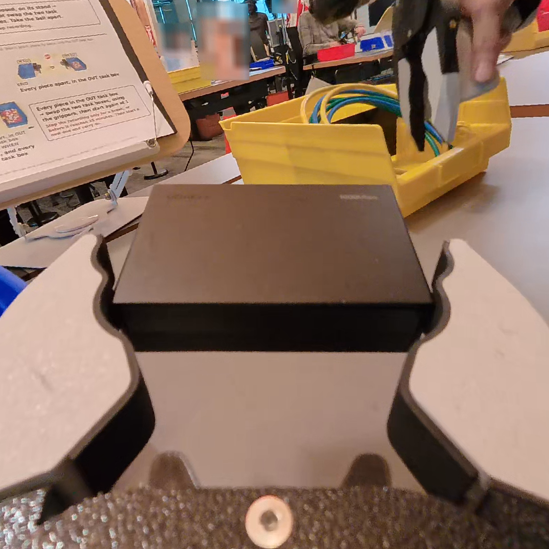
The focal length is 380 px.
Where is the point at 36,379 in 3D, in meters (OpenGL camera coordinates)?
(-0.045, -0.020, -0.073)

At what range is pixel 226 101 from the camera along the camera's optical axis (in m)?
2.160

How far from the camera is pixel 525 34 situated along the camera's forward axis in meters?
1.233

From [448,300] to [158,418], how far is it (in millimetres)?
192

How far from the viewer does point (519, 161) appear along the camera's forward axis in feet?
1.530

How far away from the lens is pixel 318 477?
0.180m

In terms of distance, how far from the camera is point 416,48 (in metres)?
0.356

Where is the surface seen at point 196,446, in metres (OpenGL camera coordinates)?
(-0.041, -0.091, -0.206)

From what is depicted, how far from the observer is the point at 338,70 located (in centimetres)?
334.1

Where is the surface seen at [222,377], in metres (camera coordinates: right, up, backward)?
(-0.034, -0.065, -0.247)

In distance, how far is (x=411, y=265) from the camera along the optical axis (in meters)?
0.105

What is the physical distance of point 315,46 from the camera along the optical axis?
3.567 metres

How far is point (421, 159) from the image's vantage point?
1.693 ft

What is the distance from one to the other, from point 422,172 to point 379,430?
0.250 m
